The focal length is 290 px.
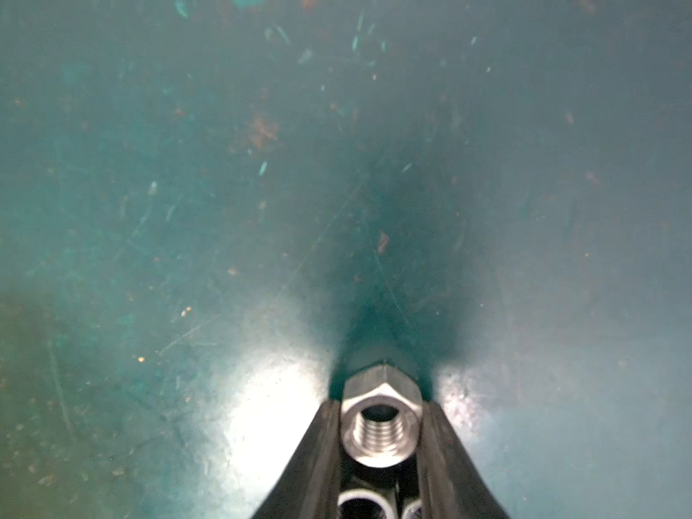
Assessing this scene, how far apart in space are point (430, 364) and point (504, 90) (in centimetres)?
7.8

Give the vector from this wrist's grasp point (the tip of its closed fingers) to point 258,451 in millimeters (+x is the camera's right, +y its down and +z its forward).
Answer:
(-38, 13, 9)

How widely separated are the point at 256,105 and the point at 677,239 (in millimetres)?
128

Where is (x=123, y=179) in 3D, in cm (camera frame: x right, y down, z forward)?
(-6.4, -2.2, 8.9)

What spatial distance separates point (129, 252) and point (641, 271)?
155 millimetres

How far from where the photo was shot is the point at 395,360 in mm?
93

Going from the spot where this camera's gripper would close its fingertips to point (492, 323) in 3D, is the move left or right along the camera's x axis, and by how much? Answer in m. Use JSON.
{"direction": "right", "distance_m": 0.038}

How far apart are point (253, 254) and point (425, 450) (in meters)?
0.071

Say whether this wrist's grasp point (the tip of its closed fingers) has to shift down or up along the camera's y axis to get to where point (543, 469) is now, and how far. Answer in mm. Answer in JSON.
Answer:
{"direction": "down", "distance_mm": 19}

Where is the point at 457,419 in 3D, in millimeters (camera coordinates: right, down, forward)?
(38, 50, 96)

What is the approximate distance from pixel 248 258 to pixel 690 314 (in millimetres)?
138

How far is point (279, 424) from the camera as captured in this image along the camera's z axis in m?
0.101

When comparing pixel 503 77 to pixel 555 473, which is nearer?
pixel 503 77

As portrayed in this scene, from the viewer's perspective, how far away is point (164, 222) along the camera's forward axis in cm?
9.1

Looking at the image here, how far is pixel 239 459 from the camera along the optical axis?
4.16 inches

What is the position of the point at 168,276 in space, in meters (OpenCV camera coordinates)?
(-0.054, 0.005, 0.094)

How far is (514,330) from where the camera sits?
0.088 metres

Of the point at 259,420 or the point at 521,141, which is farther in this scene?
the point at 259,420

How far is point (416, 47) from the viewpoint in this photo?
0.076m

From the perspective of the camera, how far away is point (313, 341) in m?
0.094

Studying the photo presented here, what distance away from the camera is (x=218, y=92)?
0.270ft

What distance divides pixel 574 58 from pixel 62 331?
170 mm

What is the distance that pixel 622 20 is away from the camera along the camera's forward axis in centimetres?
7.0

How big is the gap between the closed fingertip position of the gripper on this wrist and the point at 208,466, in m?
0.060

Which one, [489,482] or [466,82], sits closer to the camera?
[466,82]
